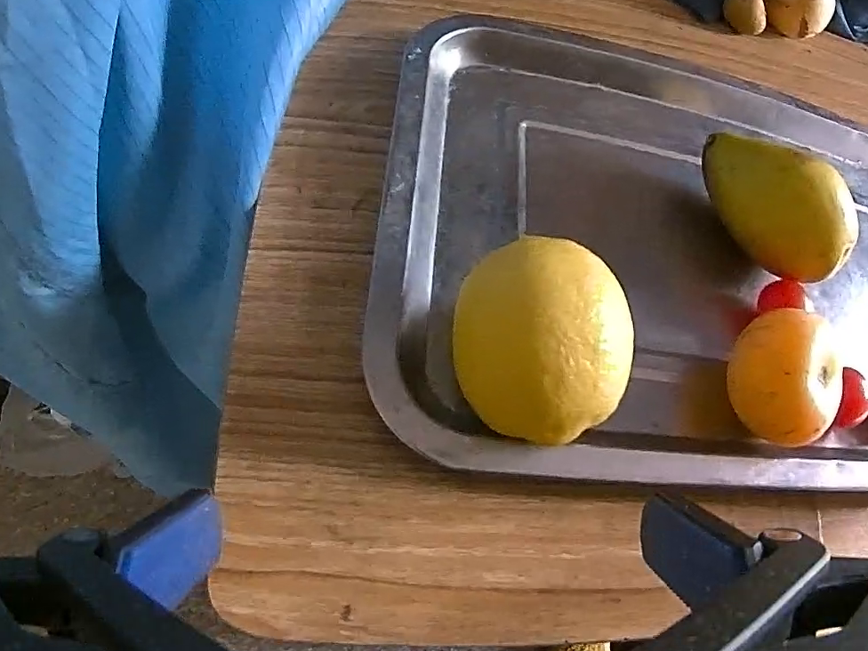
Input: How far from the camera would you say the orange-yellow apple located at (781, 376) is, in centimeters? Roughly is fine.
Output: Around 19cm.
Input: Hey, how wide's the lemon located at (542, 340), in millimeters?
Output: Around 52mm.
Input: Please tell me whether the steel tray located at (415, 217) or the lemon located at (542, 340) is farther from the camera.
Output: The steel tray.
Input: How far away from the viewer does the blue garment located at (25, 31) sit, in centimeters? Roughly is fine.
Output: Around 14cm.
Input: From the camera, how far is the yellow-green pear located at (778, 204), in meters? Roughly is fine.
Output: Around 0.22m.
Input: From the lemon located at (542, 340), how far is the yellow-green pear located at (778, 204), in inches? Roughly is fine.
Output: Around 5in.
